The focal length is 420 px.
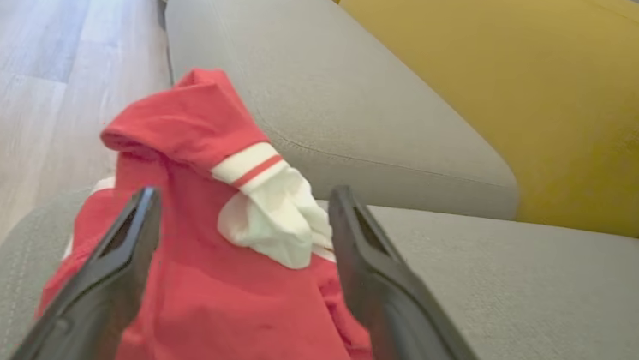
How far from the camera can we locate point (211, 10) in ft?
3.08

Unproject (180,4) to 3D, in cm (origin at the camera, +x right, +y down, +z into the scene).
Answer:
(-41.2, -52.3, 119.3)

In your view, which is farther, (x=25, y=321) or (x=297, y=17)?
(x=297, y=17)

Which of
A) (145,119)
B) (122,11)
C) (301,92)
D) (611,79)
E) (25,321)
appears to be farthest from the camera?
(122,11)

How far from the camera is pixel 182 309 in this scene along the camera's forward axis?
0.653 ft

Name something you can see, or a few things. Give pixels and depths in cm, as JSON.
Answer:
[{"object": "clothing", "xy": [224, 303], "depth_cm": 20.7}]

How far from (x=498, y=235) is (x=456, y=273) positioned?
14.6cm

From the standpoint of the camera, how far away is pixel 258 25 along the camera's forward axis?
881 millimetres

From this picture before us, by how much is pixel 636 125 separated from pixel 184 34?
3.055 feet

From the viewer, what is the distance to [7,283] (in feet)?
0.95

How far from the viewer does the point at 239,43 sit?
79.4 cm

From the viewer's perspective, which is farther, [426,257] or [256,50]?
[256,50]

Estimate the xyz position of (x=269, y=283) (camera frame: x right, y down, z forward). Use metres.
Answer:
(-0.025, 0.051, 0.219)

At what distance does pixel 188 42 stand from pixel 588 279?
871 mm

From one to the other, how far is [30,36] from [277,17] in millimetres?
778

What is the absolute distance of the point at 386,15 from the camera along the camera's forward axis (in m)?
1.33

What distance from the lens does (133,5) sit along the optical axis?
1.62 m

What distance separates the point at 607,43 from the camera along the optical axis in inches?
32.37
